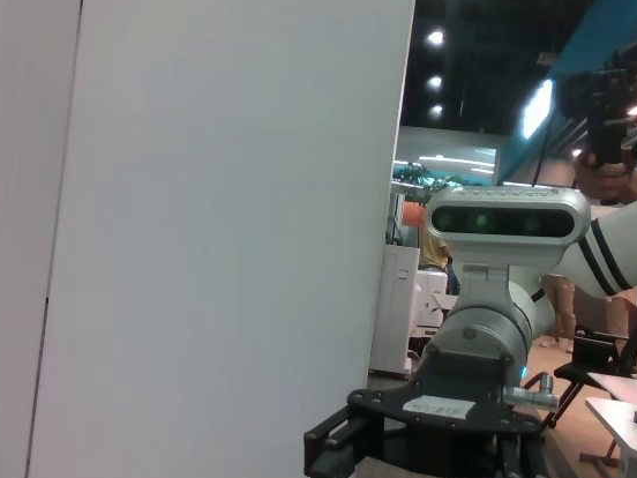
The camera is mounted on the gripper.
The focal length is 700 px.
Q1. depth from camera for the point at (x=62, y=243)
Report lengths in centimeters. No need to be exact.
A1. 85 centimeters

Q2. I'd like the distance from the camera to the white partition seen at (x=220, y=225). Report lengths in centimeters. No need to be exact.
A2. 80 centimeters

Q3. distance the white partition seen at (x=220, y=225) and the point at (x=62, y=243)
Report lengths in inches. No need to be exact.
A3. 8 inches

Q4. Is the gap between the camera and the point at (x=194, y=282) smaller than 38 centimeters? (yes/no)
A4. No

